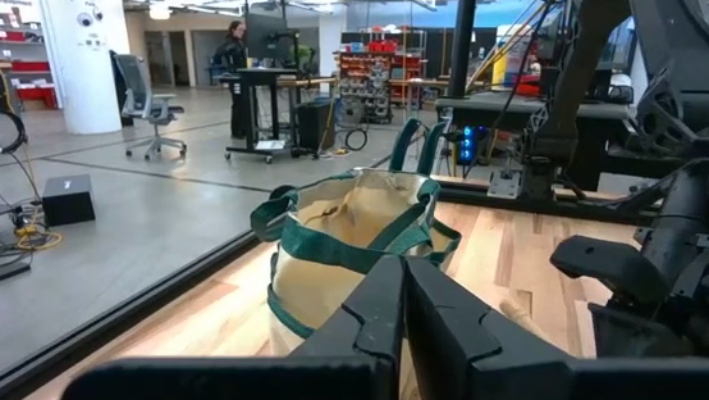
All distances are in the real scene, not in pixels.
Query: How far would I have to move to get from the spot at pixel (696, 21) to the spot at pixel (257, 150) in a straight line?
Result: 372.7 centimetres.
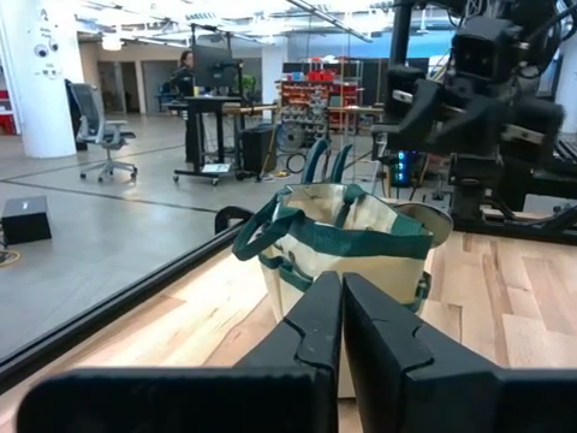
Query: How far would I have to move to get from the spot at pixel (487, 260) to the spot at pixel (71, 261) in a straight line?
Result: 241.4 centimetres.
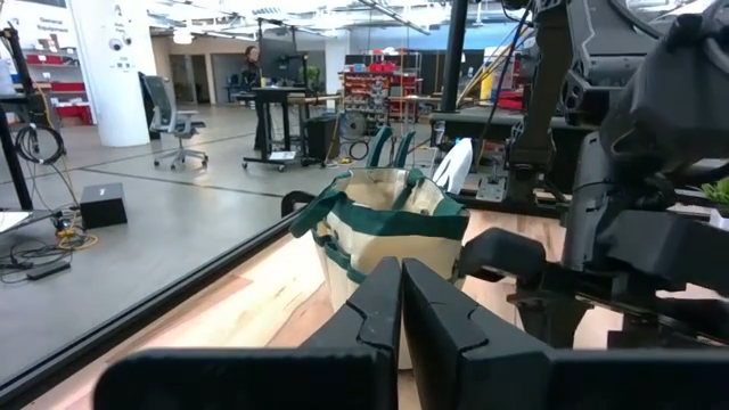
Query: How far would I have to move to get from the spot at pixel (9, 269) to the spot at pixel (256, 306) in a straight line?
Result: 251.0 centimetres.
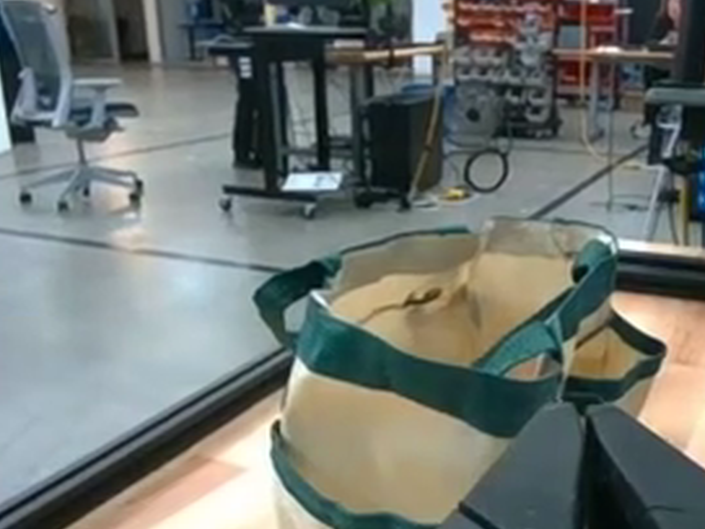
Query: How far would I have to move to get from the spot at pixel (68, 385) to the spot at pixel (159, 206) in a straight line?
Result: 178.2 centimetres.
